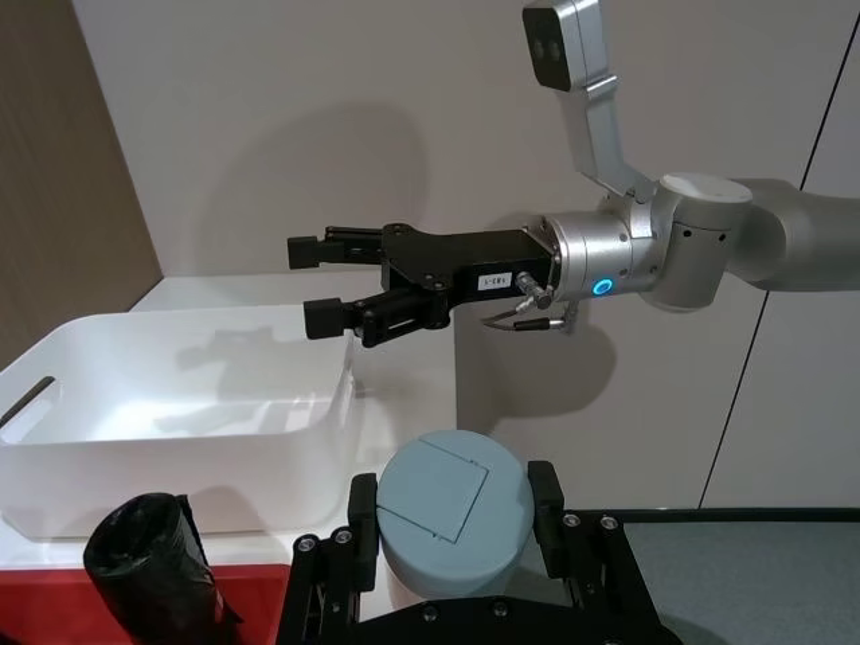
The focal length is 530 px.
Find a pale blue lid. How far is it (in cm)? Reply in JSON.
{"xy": [454, 507], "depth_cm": 16.7}
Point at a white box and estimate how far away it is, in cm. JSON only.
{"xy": [217, 406], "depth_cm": 57.6}
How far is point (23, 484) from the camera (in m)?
0.399
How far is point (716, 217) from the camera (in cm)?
31.6
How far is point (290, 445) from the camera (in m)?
0.383
